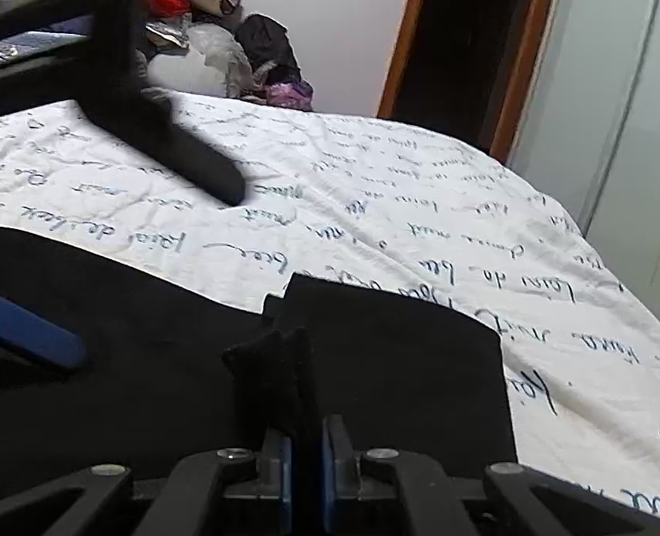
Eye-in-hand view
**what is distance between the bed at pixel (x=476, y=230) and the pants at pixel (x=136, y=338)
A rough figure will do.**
30 cm

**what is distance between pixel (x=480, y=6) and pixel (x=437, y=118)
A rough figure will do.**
94 cm

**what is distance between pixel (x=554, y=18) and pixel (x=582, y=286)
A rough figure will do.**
151 cm

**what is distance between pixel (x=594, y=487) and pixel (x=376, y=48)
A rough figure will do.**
280 cm

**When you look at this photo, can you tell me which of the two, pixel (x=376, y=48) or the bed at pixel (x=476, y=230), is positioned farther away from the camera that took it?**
pixel (x=376, y=48)

